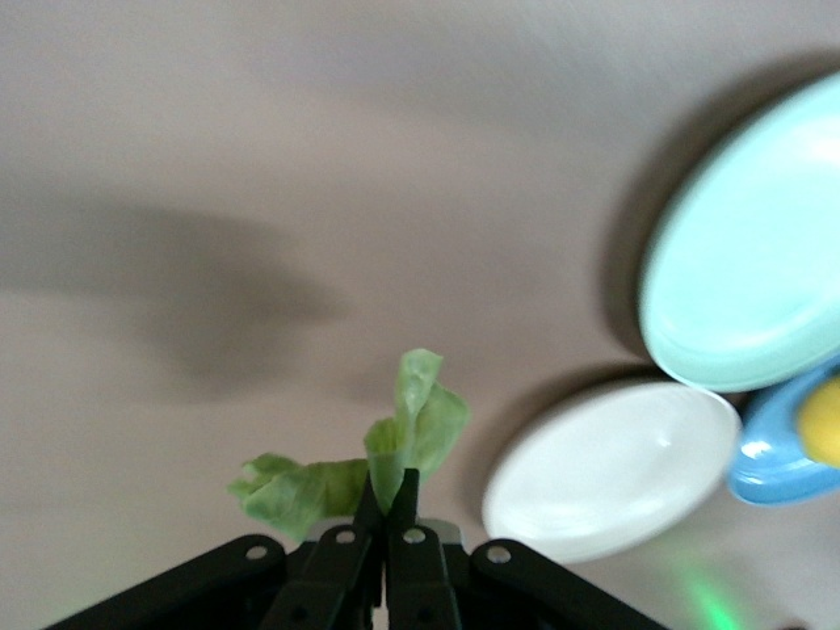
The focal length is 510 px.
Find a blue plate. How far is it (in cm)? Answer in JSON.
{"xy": [739, 289], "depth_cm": 30.3}
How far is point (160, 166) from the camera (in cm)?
20.9
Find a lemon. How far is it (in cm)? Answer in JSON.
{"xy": [820, 410], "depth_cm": 36.1}
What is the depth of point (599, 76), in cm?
22.5
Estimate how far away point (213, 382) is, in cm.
27.6
